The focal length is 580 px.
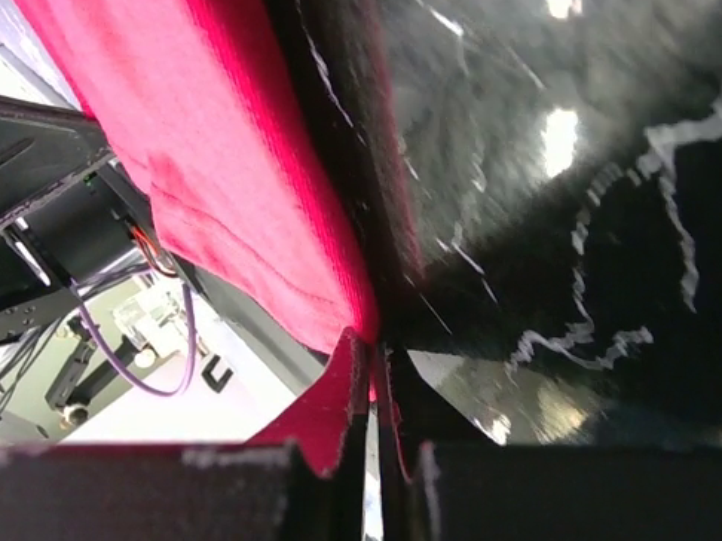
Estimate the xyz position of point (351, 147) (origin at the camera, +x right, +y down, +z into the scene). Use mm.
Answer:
(-2, -21, 99)

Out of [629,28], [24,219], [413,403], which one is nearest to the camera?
[629,28]

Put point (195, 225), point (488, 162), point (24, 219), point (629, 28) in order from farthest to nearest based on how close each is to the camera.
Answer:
point (24, 219) > point (195, 225) > point (488, 162) > point (629, 28)

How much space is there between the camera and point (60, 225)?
0.40 meters

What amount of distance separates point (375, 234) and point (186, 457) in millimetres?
84

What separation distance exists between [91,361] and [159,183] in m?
1.35

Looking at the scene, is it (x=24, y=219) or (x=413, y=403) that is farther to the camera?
(x=24, y=219)

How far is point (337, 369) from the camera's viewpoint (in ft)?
0.37

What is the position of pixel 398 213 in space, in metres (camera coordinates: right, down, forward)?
(0.007, -0.010, 0.101)

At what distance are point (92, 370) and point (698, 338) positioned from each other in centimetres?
153.8

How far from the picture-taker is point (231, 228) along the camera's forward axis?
170mm

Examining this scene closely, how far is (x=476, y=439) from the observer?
8.4cm

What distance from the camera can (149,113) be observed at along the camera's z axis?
0.554ft

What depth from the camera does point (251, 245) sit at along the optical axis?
16.3 centimetres

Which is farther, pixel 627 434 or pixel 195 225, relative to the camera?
pixel 195 225

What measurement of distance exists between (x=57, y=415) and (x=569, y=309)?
1.57 m

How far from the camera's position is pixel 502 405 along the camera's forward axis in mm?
120

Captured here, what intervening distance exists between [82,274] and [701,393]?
426 millimetres

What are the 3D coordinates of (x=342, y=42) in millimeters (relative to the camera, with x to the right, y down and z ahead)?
(-3, -32, 81)

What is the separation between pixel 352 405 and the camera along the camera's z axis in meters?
0.10

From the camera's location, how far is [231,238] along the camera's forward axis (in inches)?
6.89

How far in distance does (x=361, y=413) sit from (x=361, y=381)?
16mm

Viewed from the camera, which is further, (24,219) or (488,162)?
(24,219)
